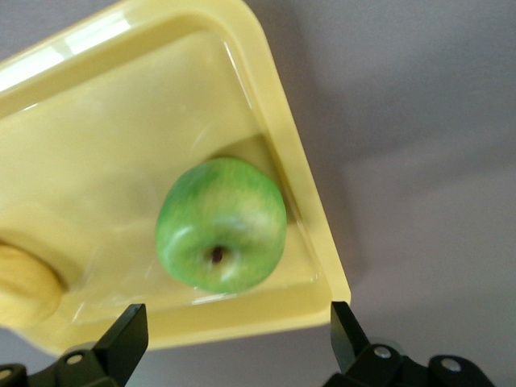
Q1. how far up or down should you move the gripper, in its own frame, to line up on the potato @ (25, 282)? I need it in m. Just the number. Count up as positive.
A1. -0.030

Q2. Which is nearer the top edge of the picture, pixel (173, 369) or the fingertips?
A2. The fingertips

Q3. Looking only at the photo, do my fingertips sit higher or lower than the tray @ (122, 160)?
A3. Lower

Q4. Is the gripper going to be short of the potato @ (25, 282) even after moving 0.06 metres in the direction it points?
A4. Yes

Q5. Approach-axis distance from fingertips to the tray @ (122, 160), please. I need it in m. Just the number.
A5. 0.069

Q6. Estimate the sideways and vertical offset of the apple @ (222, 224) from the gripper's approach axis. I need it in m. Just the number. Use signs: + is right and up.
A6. (-0.009, 0.043)

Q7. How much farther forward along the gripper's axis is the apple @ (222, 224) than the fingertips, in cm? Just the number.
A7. 0.9

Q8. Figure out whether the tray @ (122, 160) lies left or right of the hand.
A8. left

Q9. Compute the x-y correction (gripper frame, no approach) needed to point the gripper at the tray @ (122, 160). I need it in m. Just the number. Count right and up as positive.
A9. (-0.087, 0.077)

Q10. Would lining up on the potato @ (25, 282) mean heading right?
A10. No

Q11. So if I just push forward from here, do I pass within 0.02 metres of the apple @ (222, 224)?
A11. No

